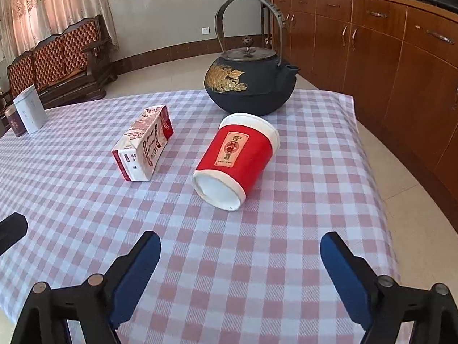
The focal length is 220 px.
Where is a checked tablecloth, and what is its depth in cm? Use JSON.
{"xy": [237, 267], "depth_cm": 17.6}
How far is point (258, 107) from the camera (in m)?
0.32
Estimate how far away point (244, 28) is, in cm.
224.6
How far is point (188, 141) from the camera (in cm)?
31.3
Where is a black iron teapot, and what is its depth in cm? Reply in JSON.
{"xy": [250, 82], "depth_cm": 28.6}
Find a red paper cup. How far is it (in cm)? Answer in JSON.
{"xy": [236, 161], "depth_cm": 19.5}
